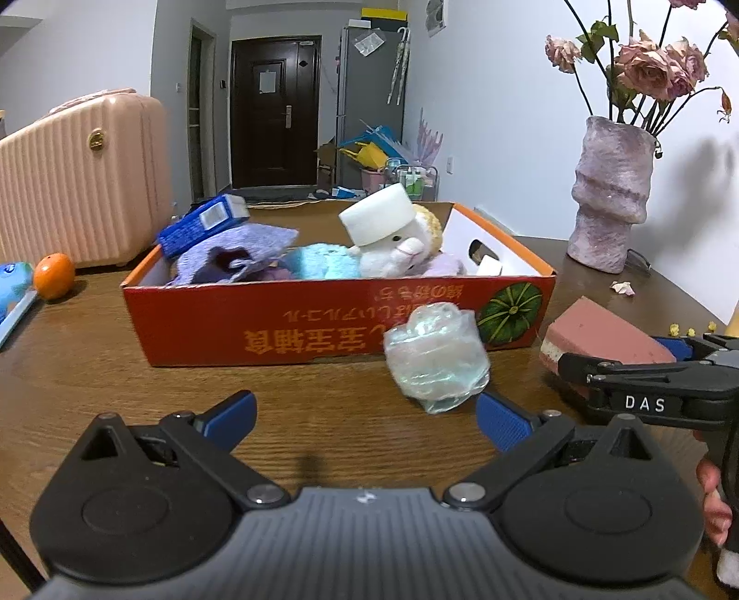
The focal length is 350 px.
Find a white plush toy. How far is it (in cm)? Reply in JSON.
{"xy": [393, 234], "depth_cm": 28.4}
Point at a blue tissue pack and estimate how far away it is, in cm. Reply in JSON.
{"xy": [224, 211], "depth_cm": 25.4}
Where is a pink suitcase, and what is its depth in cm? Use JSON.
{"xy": [86, 186], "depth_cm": 30.8}
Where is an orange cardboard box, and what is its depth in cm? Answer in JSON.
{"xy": [257, 321], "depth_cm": 22.3}
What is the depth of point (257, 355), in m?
0.240
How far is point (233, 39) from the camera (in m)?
3.222
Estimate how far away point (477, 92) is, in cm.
129.5
